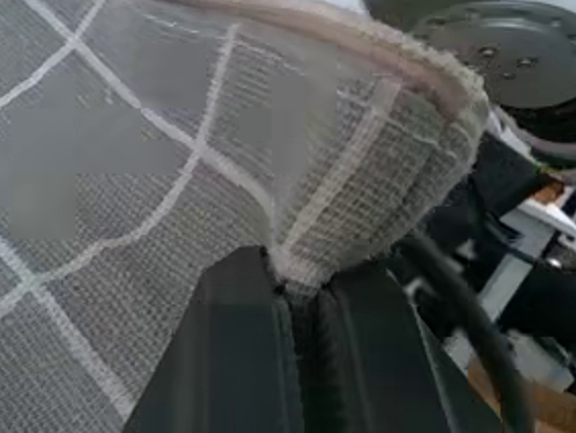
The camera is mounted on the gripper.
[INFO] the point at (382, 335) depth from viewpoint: 7.4 centimeters
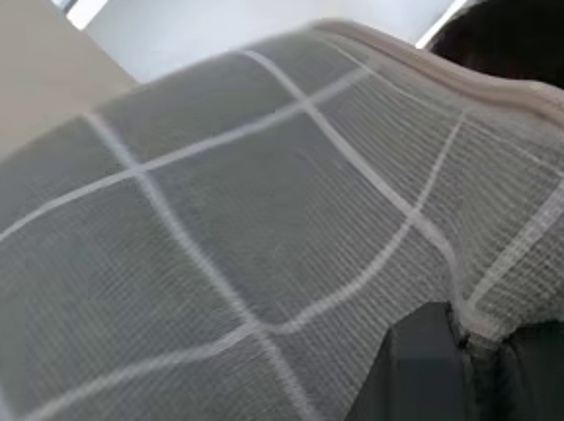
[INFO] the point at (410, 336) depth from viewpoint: 8.1 centimeters
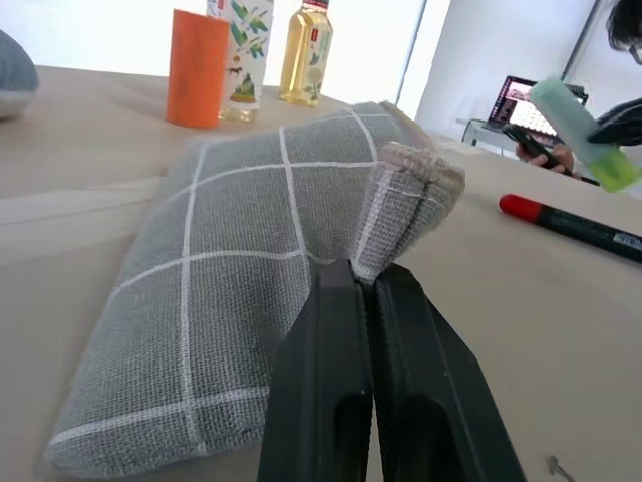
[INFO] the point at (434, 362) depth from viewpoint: 6.3 centimeters
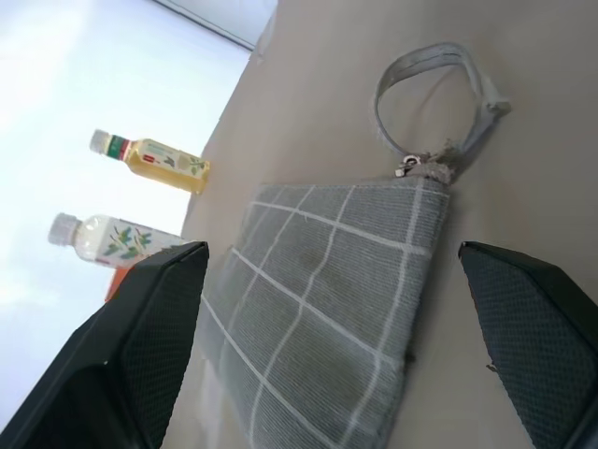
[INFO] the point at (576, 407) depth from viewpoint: 6.1 centimeters
